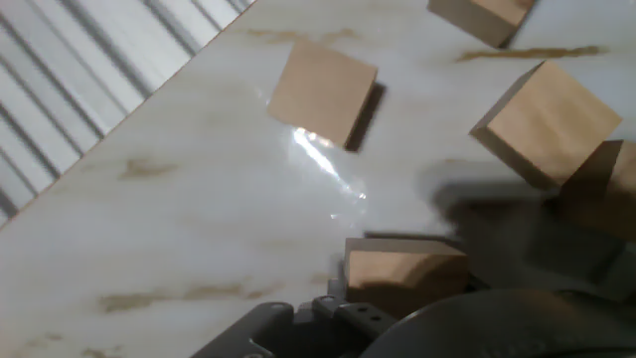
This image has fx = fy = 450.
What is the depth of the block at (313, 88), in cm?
25.1
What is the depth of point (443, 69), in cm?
29.0
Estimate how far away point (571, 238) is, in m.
0.285
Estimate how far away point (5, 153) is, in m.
0.325
